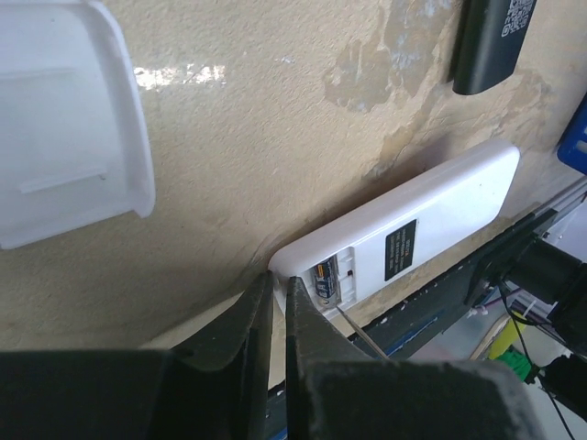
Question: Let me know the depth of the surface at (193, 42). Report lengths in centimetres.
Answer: Approximately 8.5 centimetres.

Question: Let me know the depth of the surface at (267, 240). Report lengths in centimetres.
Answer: Approximately 14.2 centimetres.

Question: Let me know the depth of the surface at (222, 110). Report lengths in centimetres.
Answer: Approximately 9.9 centimetres.

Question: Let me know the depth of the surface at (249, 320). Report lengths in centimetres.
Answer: Approximately 9.9 centimetres.

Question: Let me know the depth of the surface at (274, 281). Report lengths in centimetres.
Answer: Approximately 14.7 centimetres.

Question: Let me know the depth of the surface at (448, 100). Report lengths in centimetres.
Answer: Approximately 17.2 centimetres.

